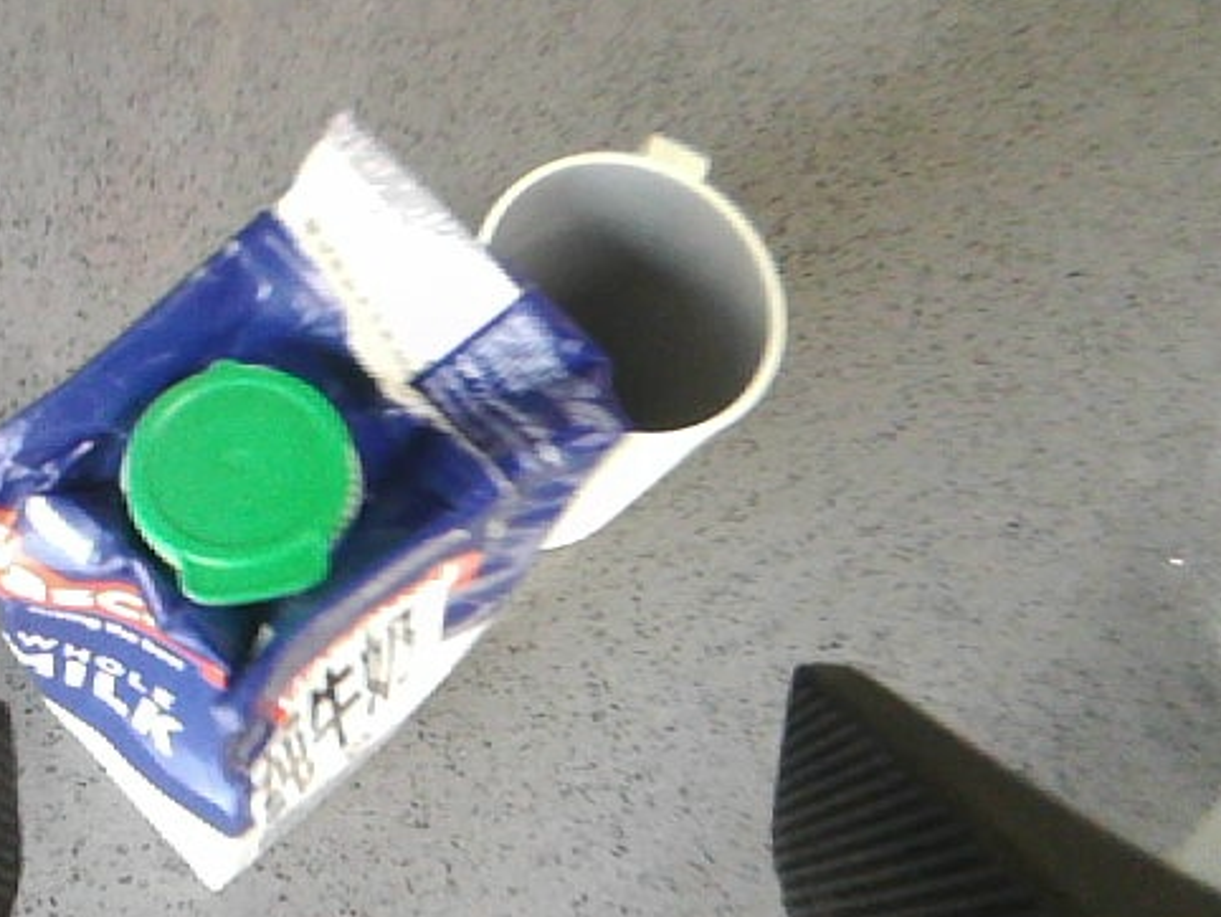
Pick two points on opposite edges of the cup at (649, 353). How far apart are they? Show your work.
Actual size ~ 8.7 cm
Edges: (607, 153), (674, 466)
Size in the image = sqrt((674 - 607)**2 + (466 - 153)**2) = 320 px
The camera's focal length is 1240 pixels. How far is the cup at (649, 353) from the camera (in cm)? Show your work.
Distance = focal length * actual size / size in the image = 1240 * 8.7 / 320 = 33.7 cm
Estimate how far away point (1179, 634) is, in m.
0.42
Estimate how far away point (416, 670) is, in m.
0.23
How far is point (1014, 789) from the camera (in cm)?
8.5
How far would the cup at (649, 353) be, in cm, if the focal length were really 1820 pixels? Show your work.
Distance = focal length * actual size / size in the image = 1820 * 8.7 / 320 = 49.5 cm
